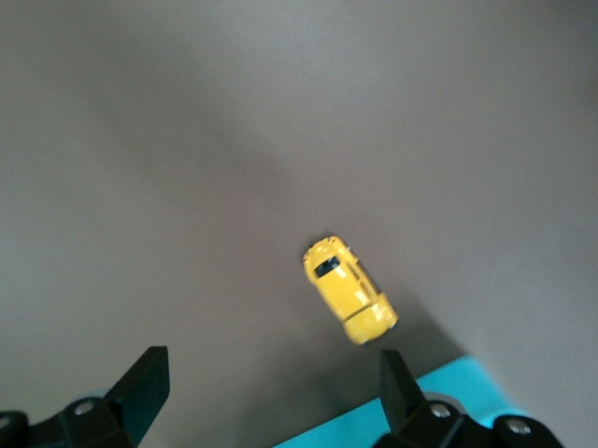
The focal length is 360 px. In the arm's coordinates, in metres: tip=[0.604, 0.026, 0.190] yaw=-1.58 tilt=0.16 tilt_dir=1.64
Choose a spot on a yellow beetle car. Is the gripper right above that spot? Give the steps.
Yellow beetle car: pixel (364, 310)
Going straight down, the gripper lands at: (317, 267)
Error right in the picture ≈ 0.043 m
Error up in the picture ≈ -0.038 m
Picture right, in the arm's axes = (cos(yaw), sin(yaw)) = (cos(-1.58), sin(-1.58)) = (-0.009, -1.000)
Picture up, in the arm's axes = (-sin(yaw), cos(yaw)) = (1.000, -0.009)
Move = error right × picture right + error up × picture up = 0.043 × (-0.009, -1.000) + (-0.038) × (1.000, -0.009) = (-0.038, -0.043) m
New position = tip + move = (0.604, 0.026) + (-0.038, -0.043) = (0.566, -0.017) m
Length of the move = √((-0.038)² + (-0.043)²) = 0.057 m
Lined up (within 0.02 m)? 0.057 ≥ 0.02, so no
